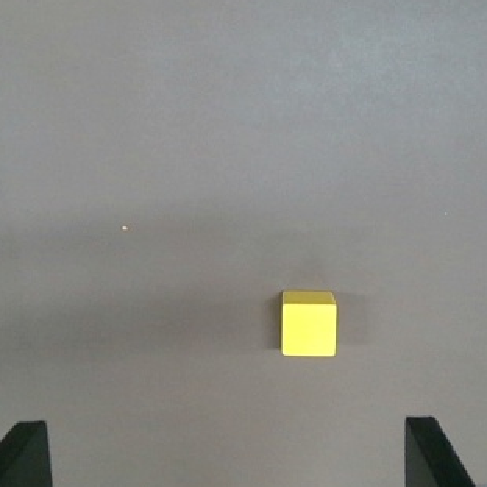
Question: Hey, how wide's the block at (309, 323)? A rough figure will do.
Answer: 5 centimeters

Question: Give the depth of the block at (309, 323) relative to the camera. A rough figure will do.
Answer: 55 centimeters

